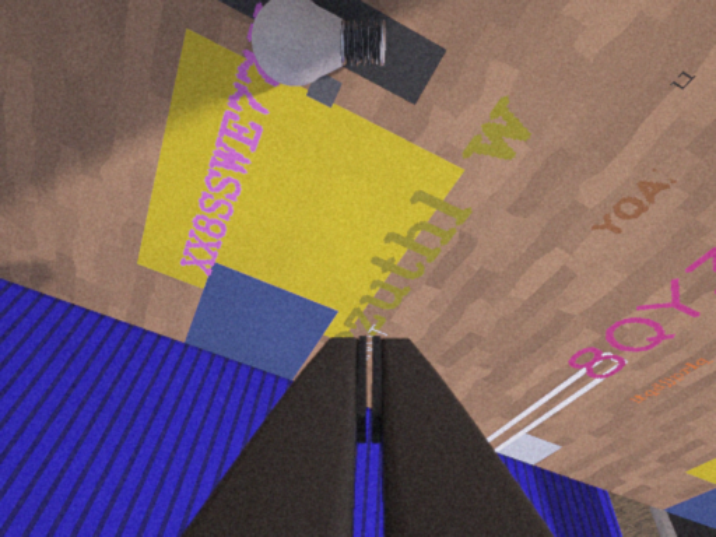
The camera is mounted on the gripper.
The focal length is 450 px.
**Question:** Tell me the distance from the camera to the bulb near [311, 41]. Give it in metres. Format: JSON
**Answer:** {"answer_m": 0.142}

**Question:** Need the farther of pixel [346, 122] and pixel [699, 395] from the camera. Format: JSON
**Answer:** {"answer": "pixel [699, 395]"}

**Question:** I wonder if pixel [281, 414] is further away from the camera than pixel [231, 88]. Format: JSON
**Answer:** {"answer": false}

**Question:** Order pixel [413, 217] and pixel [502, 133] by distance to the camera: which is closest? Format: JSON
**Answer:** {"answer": "pixel [502, 133]"}

